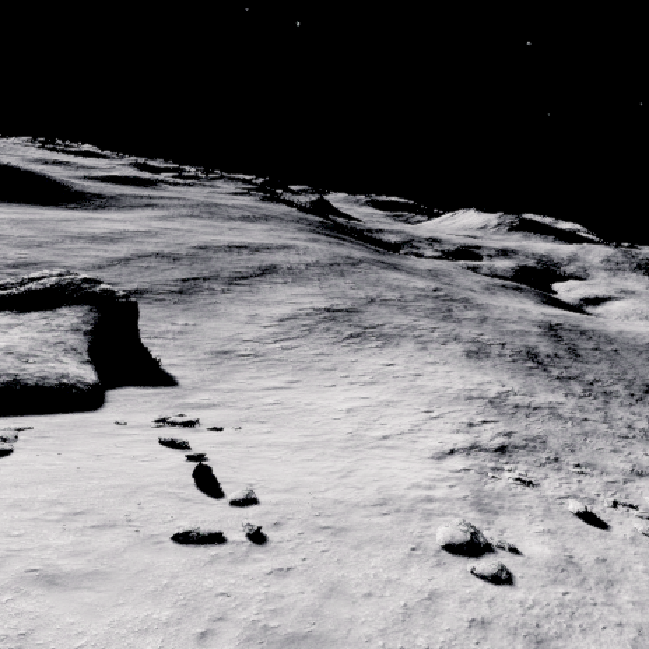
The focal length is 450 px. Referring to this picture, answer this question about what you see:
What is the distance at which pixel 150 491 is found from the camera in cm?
1331

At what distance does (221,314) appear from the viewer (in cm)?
5095

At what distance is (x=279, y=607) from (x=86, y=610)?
3201 mm

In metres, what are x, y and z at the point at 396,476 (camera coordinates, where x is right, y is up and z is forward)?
(2.77, -5.58, 17.24)

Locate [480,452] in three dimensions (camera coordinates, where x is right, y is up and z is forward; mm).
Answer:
(7597, -6092, 21798)

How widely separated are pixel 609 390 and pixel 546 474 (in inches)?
1076

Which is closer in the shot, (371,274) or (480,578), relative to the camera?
(480,578)

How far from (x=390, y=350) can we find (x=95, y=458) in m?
30.5

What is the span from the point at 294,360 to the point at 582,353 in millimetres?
36246

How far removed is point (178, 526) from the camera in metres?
11.5

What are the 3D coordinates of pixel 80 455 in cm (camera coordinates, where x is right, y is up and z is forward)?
(-791, -419, 1599)

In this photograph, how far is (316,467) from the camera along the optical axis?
17.1 m

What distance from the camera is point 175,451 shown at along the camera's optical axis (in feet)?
57.3

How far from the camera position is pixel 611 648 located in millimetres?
9247

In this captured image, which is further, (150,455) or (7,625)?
(150,455)

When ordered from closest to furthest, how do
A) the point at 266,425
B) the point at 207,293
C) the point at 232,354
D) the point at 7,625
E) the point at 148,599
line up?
the point at 7,625, the point at 148,599, the point at 266,425, the point at 232,354, the point at 207,293

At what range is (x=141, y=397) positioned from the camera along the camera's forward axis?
26250 millimetres

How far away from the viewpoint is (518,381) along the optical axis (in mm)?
38145

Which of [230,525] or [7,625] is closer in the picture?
[7,625]

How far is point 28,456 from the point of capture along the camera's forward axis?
15.3 meters

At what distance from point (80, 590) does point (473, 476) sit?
14358mm

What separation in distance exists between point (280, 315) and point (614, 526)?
132 feet

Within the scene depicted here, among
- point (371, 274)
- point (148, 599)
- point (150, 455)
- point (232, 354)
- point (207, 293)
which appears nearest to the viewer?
point (148, 599)
